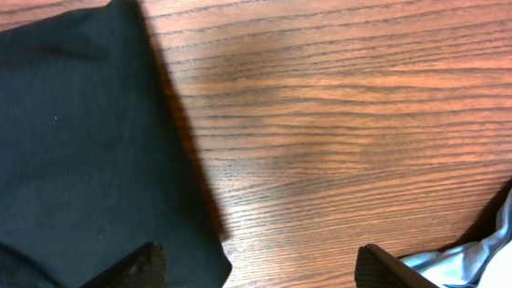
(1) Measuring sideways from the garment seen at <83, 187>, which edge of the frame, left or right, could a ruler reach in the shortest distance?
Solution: left
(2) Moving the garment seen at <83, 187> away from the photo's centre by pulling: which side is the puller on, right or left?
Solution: left
